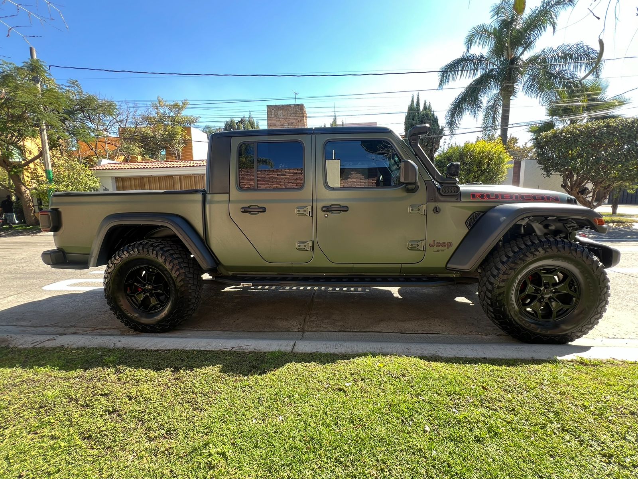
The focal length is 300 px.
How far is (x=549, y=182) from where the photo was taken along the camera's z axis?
19.3m

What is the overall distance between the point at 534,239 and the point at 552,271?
0.34 m

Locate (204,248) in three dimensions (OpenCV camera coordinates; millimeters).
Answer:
(-1175, 92, 3113)

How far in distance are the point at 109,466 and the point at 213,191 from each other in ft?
7.59

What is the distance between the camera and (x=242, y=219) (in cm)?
310

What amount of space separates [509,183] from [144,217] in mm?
26272

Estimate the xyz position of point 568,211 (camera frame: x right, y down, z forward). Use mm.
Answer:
(2270, -253, 2760)

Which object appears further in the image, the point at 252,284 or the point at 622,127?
the point at 622,127

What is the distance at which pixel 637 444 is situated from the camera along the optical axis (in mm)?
1564

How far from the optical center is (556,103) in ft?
48.3

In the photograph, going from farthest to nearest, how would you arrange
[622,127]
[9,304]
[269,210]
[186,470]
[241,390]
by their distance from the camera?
[622,127]
[9,304]
[269,210]
[241,390]
[186,470]

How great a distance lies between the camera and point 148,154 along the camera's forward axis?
27.6 m

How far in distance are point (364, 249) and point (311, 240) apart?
21.5 inches

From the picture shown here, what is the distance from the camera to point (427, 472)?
143cm

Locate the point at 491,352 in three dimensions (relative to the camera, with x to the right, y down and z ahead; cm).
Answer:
(143, 94, 253)

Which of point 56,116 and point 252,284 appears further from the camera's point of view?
point 56,116

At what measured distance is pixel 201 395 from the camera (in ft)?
6.51

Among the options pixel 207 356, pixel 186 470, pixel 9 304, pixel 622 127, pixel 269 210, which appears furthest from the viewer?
pixel 622 127

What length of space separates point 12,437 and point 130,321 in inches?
58.3

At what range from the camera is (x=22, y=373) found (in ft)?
7.36

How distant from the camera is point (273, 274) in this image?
3.31 m

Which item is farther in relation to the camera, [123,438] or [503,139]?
[503,139]

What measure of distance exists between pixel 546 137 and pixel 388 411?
14.7 m
